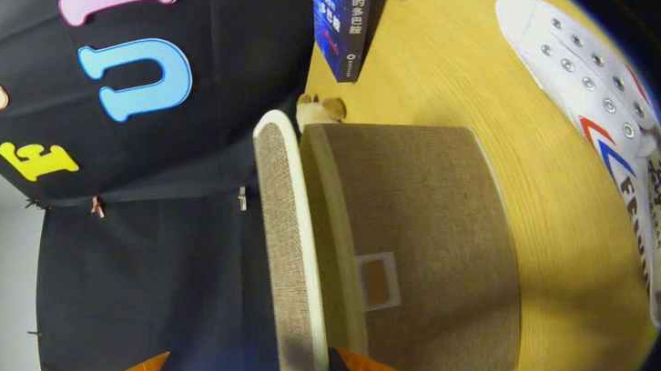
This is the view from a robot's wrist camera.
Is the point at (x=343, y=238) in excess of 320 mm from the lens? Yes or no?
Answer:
No
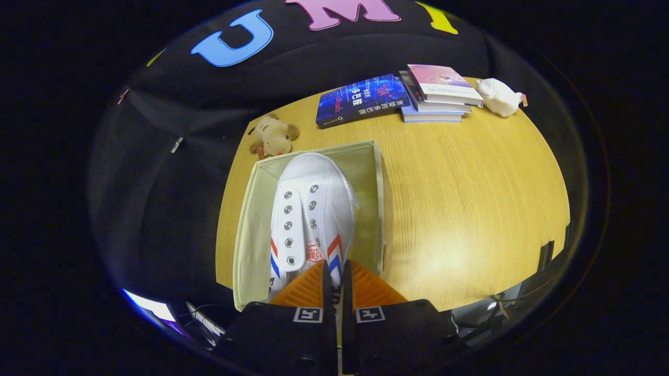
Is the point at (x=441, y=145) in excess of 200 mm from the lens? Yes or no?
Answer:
Yes
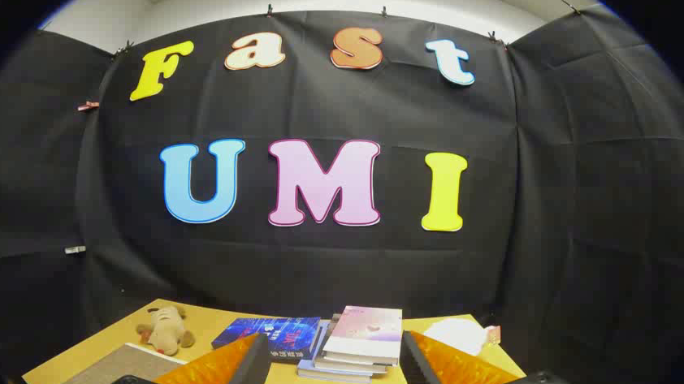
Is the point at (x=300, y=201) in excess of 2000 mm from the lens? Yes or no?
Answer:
No
